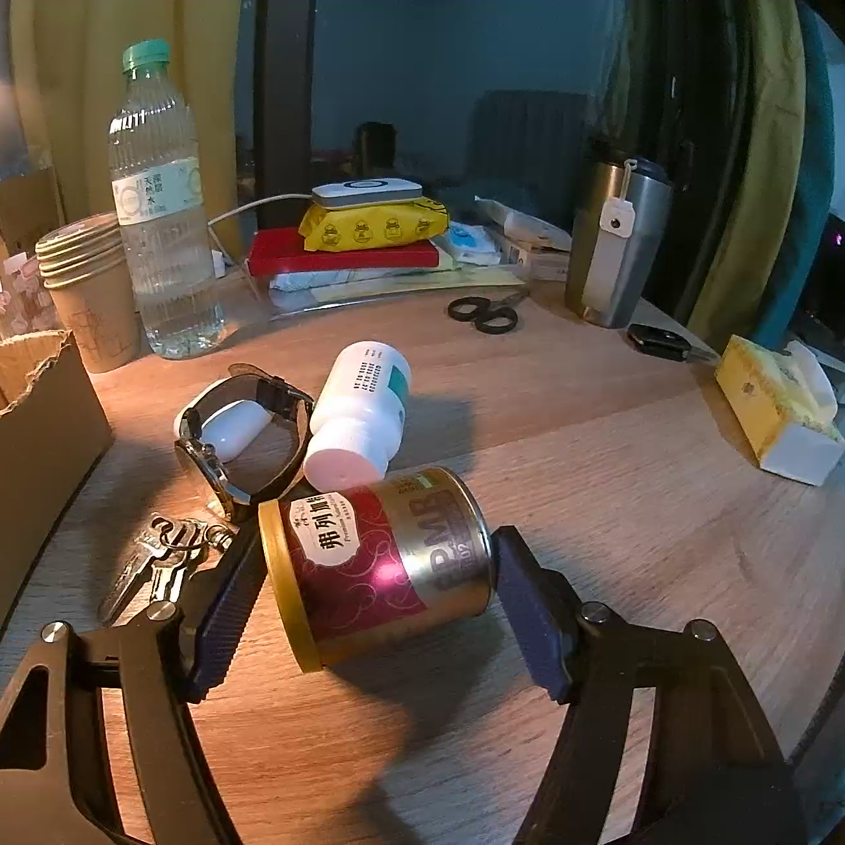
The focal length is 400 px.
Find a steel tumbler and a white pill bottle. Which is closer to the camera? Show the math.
Steel tumbler: pixel (613, 245), depth ~ 26.0 cm
White pill bottle: pixel (359, 409), depth ~ 16.8 cm
Compare the depths: 16.8 < 26.0
Answer: white pill bottle
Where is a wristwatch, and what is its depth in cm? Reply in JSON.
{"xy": [240, 442], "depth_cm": 19.1}
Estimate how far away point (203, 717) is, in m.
0.10
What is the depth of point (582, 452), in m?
0.20
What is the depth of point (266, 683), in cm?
11.6
